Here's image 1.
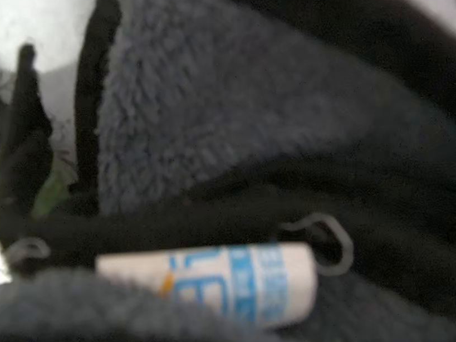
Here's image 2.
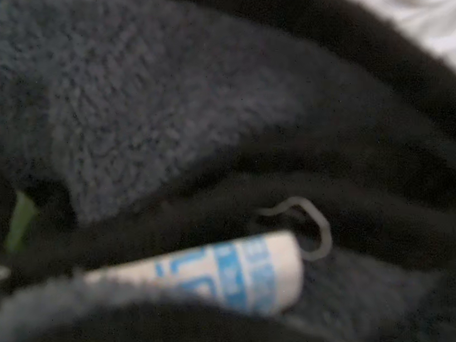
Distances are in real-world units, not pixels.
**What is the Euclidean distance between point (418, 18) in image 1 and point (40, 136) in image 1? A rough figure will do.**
4 inches

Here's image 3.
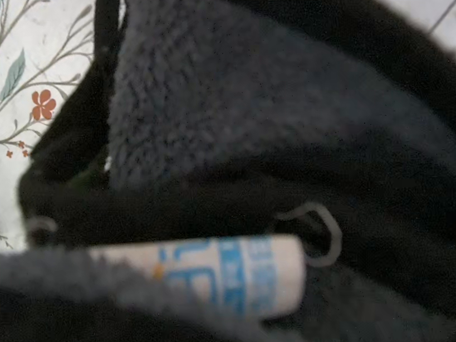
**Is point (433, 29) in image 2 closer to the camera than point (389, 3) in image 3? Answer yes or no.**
yes

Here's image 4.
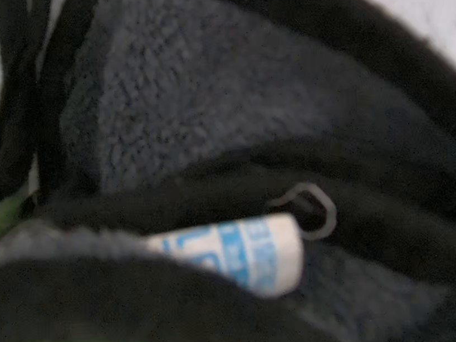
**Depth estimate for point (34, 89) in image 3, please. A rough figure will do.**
7 inches

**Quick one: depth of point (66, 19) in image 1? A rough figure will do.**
3 inches

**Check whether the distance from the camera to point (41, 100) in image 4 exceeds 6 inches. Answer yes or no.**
no

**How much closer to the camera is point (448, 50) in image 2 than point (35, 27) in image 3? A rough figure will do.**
3 inches

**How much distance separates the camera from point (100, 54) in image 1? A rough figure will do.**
3 inches

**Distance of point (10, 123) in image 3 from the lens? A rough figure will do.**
7 inches

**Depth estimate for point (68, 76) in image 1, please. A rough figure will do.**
4 inches

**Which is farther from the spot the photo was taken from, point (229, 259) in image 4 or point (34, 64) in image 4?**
point (34, 64) in image 4

